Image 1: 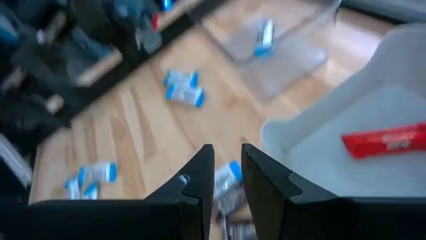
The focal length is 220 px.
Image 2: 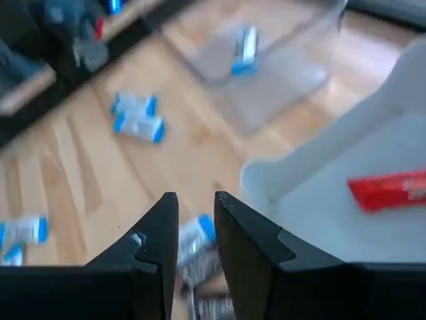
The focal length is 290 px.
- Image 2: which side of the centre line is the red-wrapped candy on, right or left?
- Right.
